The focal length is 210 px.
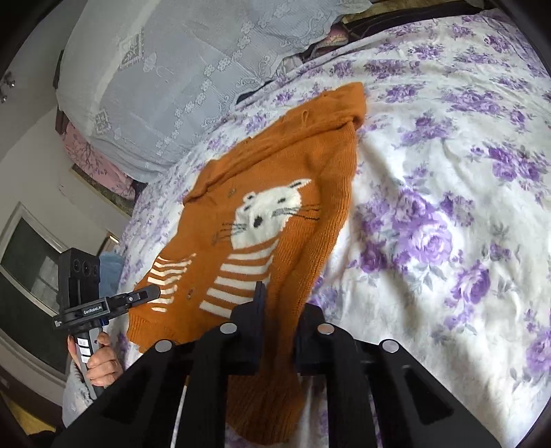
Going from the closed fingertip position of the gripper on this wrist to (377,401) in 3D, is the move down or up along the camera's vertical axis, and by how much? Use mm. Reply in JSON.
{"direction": "down", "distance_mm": 22}

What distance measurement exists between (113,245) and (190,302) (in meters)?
1.80

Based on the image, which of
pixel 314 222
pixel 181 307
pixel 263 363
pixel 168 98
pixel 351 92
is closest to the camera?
pixel 263 363

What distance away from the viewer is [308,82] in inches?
13.36

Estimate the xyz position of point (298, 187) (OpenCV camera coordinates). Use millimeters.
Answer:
(17, -38, 168)

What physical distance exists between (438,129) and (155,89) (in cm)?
93.2

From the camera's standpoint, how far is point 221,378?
0.174 feet

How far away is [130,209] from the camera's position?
5.271ft

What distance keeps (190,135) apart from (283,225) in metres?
0.86

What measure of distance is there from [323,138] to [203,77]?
0.68 metres

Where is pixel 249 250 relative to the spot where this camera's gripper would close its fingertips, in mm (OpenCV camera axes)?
(-22, -25, 31)

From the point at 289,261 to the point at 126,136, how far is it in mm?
1133

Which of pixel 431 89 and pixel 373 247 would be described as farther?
pixel 431 89

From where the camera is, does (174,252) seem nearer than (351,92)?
No

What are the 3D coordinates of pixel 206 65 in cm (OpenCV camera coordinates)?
(-24.7, -58.7, 53.3)

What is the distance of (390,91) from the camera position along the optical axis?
0.612ft

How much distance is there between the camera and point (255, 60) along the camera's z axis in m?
0.50

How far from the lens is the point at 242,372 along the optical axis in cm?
6.5

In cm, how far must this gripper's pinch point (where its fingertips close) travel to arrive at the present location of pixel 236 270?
4.3

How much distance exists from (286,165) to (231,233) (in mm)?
87

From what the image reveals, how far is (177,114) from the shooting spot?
2.312ft

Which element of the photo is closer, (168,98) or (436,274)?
(436,274)

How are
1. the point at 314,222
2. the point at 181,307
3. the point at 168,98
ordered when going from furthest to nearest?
1. the point at 168,98
2. the point at 181,307
3. the point at 314,222

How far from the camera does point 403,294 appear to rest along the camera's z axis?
0.08 m

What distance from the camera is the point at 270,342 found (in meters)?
0.10

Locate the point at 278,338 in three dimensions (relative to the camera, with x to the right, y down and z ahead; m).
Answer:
(0.001, 0.051, 0.094)

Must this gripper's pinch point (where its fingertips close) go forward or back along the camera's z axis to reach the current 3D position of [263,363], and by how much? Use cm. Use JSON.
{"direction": "back", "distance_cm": 3.7}
